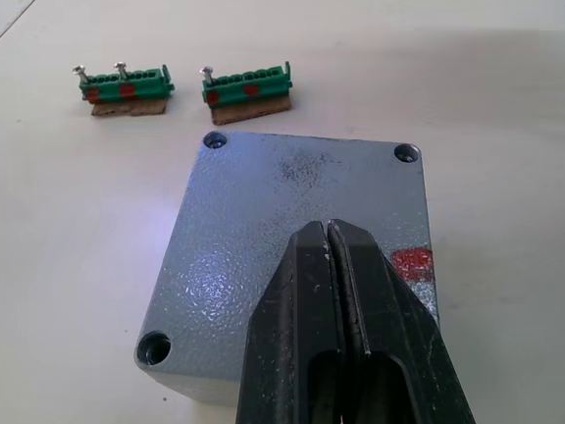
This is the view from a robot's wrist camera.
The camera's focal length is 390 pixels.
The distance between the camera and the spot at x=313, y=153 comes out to 4.8 inches.
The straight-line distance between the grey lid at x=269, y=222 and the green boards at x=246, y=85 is 4.6 inches.
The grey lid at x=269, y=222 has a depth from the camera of 4.3 inches.
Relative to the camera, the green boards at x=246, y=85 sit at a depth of 8.0 inches.
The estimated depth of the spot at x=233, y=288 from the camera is 3.9 inches.
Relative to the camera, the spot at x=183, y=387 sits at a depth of 4.1 inches.
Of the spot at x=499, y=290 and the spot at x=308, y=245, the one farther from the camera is the spot at x=499, y=290.
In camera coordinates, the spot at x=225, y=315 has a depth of 3.7 inches.
